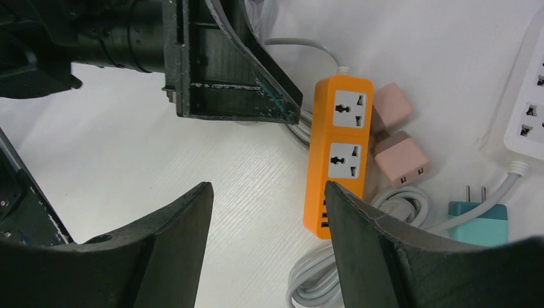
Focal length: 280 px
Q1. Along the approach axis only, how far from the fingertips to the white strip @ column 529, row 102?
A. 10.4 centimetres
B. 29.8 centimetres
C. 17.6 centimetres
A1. A

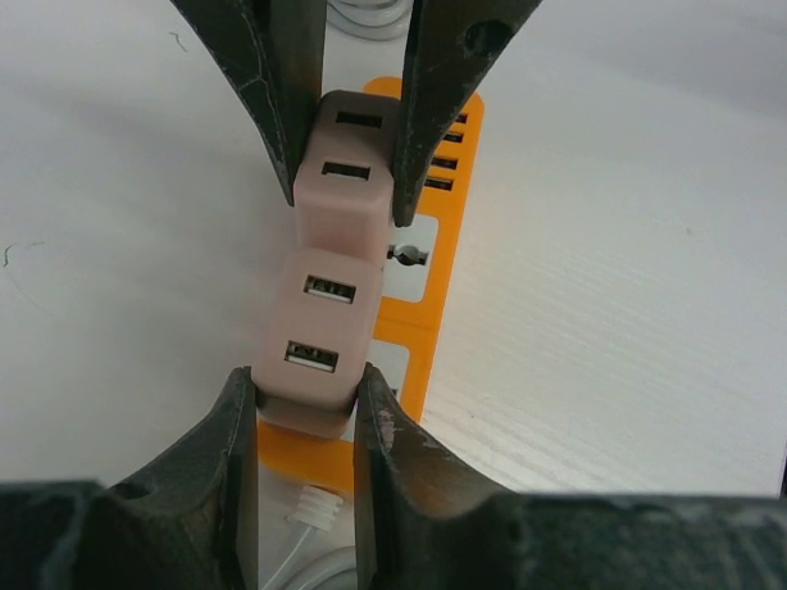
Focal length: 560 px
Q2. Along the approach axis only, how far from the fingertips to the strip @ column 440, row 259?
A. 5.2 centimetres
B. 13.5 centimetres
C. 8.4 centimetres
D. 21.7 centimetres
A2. A

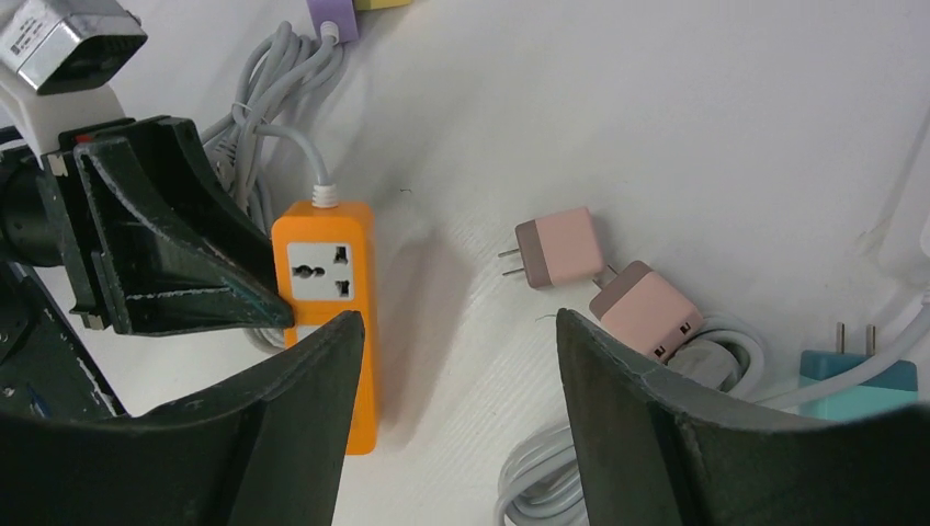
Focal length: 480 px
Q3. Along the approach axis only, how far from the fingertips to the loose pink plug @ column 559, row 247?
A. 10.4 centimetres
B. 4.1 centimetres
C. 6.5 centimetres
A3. A

